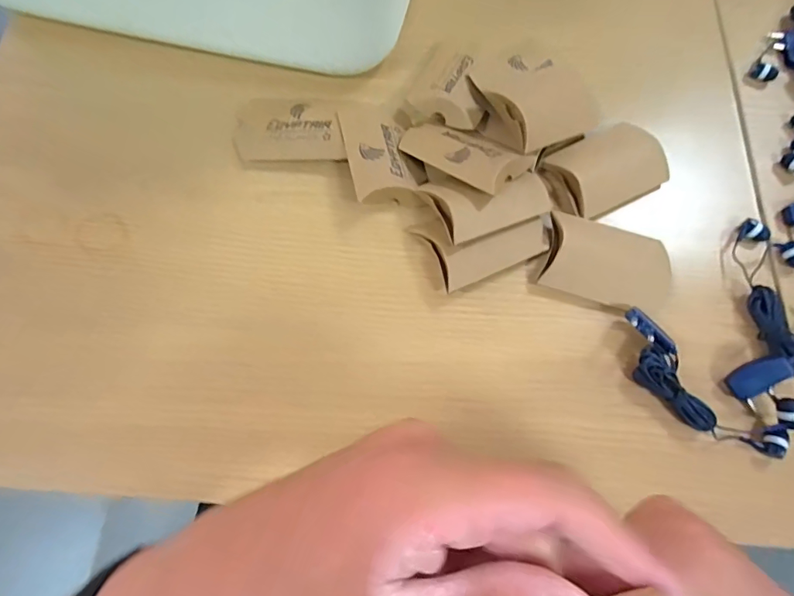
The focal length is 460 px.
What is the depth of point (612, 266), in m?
0.303
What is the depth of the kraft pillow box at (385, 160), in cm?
33.4
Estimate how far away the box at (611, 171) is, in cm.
33.9
